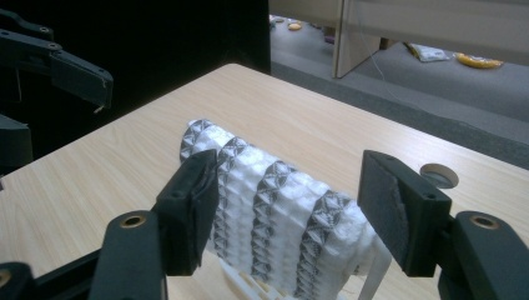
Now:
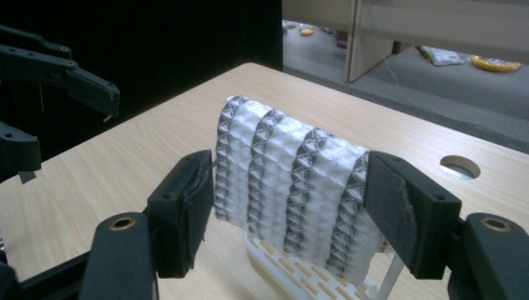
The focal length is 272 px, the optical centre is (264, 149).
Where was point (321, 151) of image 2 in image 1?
[281, 189]
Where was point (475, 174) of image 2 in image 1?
[454, 183]
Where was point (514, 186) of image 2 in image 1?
[490, 196]
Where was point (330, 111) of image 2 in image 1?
[311, 116]
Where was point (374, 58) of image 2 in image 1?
[362, 54]
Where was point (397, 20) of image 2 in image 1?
[384, 17]
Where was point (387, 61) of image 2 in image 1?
[374, 58]
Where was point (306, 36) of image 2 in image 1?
[294, 31]
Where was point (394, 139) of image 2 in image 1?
[375, 146]
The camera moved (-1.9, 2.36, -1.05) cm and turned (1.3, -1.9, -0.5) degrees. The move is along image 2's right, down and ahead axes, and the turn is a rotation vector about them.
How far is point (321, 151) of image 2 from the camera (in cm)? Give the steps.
In image 1: (281, 189)
Lens distortion: small
With the camera's turn undone = (281, 189) rotated by (-1.3, 1.9, 0.5) degrees = (290, 196)
Parallax in y = 196 − 151 = 45 px
Pixels from centre = 196 − 149 = 47 px
Depth = (focal length × move down − pixels from centre × move ahead) / parallax = (272 × 2.36 − 47 × (-1.05)) / 45 = (641.92 − (-49.35)) / 45 = 691.27 / 45 = 15.4 cm
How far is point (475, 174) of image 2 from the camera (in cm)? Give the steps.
In image 1: (454, 183)
Lens distortion: small
With the camera's turn undone = (454, 183) rotated by (-1.3, 1.9, 0.5) degrees = (468, 192)
Parallax in y = 192 − 174 = 18 px
Pixels from centre = 192 − 149 = 43 px
Depth = (focal length × move down − pixels from centre × move ahead) / parallax = (272 × 2.36 − 43 × (-1.05)) / 18 = (641.92 − (-45.15)) / 18 = 687.07 / 18 = 38.2 cm
